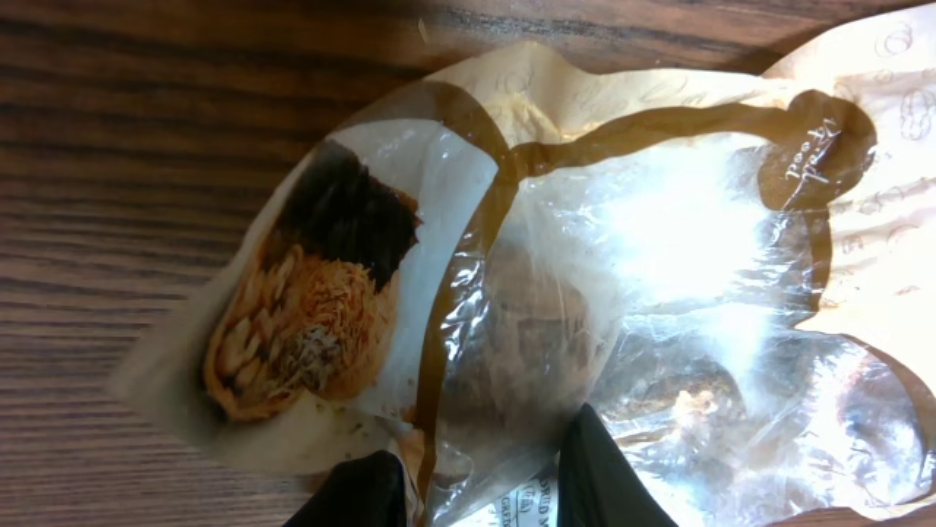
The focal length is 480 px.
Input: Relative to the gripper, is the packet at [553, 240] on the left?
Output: nope
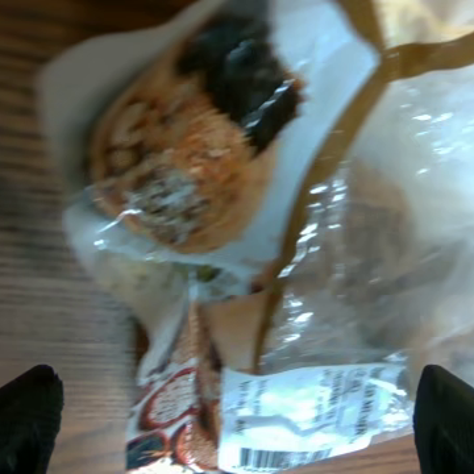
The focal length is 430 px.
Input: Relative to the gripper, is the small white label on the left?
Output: nope
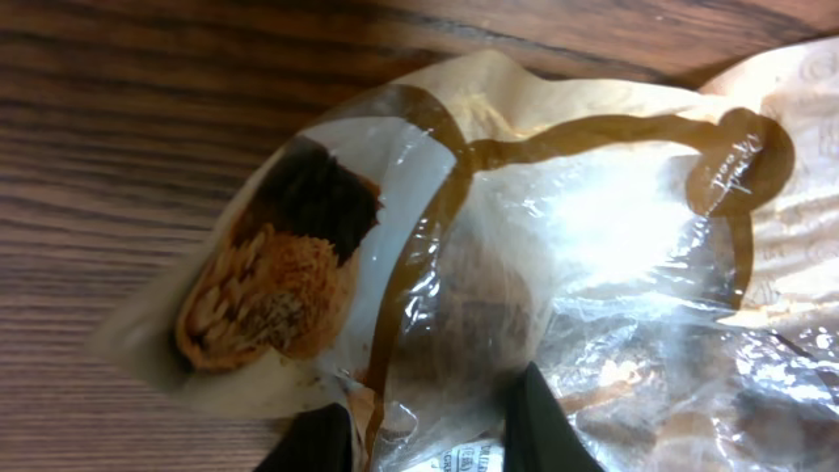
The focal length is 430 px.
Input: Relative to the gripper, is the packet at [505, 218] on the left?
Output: nope
